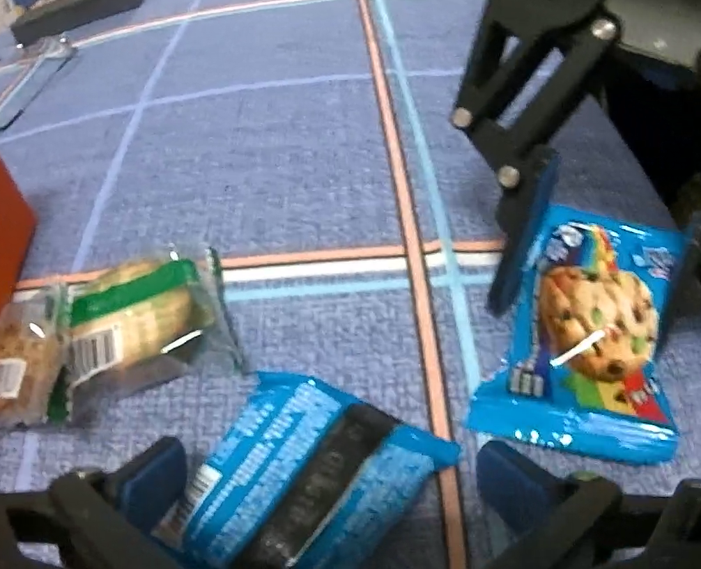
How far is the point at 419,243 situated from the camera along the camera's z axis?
0.698 ft

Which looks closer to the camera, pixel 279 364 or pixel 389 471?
pixel 389 471

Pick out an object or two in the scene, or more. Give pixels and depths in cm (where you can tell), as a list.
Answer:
- green-banded clear cake packet [140, 324]
- dark flat case [78, 7]: 43.5 cm
- blue sandwich-cookie packet [306, 484]: 13.0 cm
- smaller clear pastry packet [17, 359]

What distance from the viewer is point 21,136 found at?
30.9 cm

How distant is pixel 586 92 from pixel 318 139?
0.470ft

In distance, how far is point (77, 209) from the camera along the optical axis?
0.808ft

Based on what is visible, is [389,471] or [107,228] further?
[107,228]

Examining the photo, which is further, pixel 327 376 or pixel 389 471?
pixel 327 376

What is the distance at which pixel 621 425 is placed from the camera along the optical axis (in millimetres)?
140

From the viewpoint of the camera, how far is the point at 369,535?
12.8cm

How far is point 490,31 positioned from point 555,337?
108mm

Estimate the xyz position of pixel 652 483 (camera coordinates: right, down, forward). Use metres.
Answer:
(0.102, 0.064, 0.142)

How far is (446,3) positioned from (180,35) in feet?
0.720

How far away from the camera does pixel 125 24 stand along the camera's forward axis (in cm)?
42.1

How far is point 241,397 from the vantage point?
174mm

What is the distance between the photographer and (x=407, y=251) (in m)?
0.210

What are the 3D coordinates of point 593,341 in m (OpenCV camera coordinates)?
(0.075, 0.017, 0.146)

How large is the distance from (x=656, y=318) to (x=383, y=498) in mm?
100
